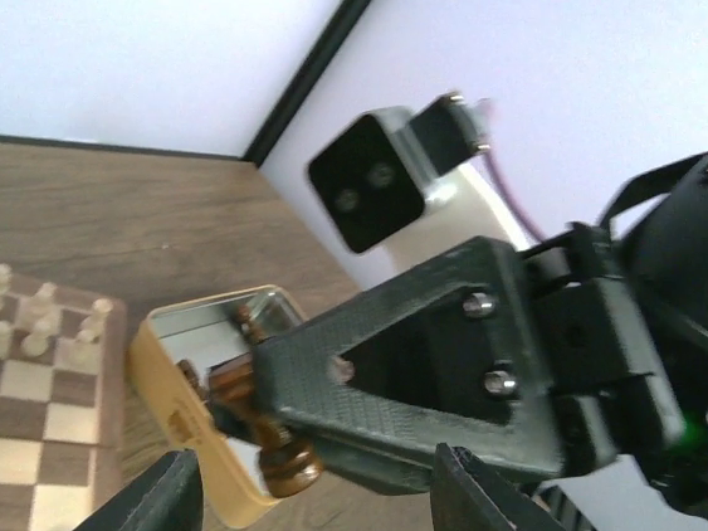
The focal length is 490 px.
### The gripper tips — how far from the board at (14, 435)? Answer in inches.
Roughly 11.4 in

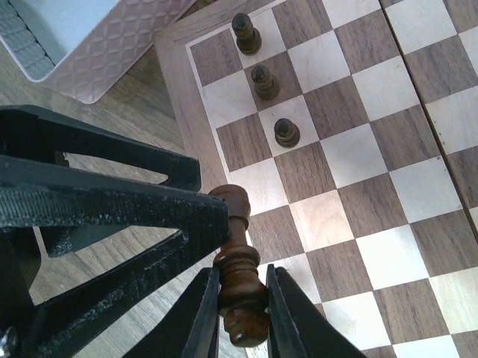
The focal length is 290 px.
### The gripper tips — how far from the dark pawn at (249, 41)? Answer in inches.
Roughly 5.7 in

